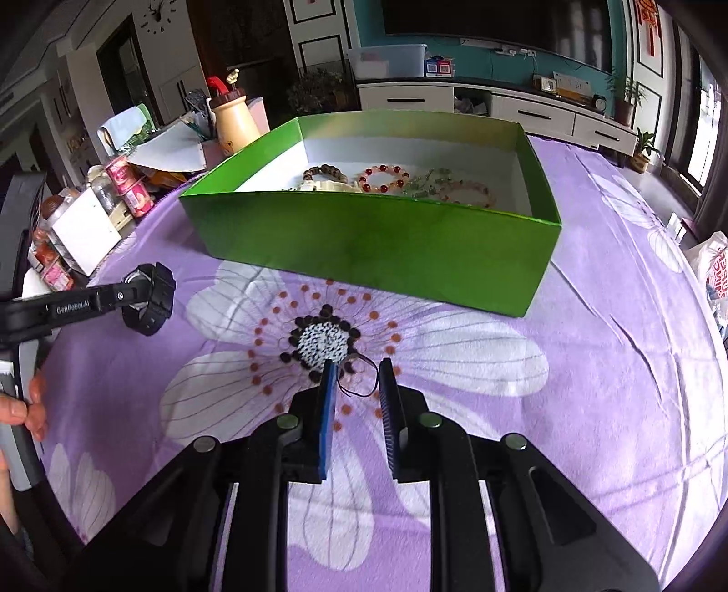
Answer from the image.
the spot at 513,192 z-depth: 9.7 inches
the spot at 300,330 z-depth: 7.1 inches
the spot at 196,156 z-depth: 15.1 inches
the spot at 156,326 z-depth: 6.2 inches
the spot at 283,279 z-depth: 8.4 inches
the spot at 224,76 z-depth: 69.9 inches
